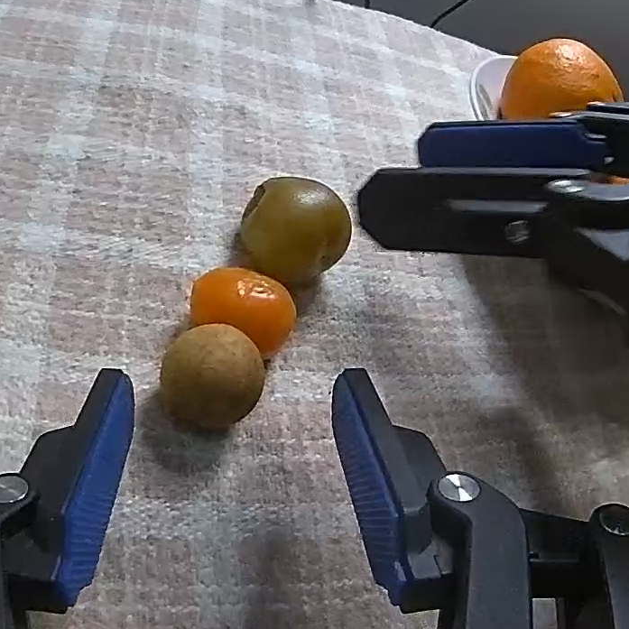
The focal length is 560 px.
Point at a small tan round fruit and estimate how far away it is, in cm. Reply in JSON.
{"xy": [211, 372], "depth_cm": 12.3}
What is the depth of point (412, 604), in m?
0.062
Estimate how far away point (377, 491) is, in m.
0.079
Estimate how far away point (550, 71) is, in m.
0.206
